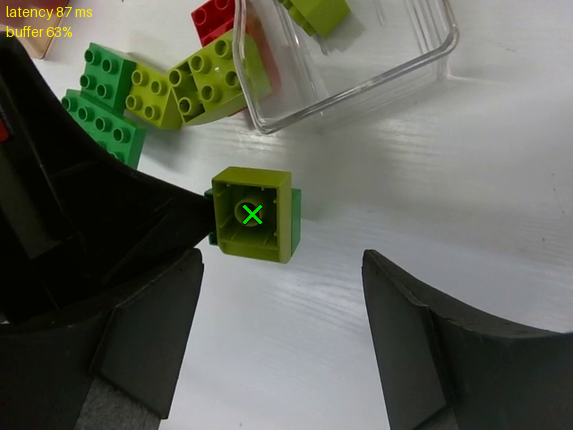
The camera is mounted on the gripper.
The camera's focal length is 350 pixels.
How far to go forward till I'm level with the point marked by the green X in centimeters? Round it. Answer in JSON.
{"answer_cm": 2}
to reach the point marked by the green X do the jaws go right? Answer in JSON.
{"answer": false}
